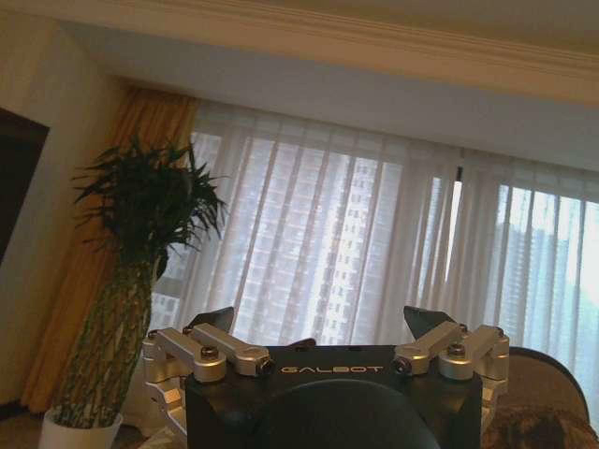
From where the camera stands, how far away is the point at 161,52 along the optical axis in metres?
1.992

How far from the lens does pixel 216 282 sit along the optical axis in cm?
245.6

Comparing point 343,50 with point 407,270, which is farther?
point 407,270

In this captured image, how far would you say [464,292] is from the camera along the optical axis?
2391 mm

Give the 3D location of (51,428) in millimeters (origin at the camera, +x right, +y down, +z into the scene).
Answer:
(-1042, 849, 1542)

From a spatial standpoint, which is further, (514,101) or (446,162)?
(446,162)

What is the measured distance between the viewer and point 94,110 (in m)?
2.306

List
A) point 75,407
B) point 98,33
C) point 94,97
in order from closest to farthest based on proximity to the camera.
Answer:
point 75,407 < point 98,33 < point 94,97

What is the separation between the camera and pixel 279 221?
8.238ft

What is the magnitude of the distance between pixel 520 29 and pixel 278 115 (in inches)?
60.56

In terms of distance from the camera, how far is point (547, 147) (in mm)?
2077

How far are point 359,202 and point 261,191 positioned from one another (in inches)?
26.74

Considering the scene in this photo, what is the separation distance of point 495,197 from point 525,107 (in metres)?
0.863

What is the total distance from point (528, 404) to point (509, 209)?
4.550ft

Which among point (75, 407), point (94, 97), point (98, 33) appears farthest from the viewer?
point (94, 97)

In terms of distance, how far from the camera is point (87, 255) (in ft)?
7.734

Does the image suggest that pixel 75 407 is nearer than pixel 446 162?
Yes

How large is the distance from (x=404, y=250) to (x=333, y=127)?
38.90 inches

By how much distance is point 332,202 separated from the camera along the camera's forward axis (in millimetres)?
2518

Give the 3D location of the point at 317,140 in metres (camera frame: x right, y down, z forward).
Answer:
(0.134, -0.615, 2.604)

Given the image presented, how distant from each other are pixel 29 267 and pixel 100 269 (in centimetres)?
37.3

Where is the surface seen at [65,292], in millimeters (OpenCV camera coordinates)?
(-1477, 409, 2318)

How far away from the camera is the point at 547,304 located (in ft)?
7.628
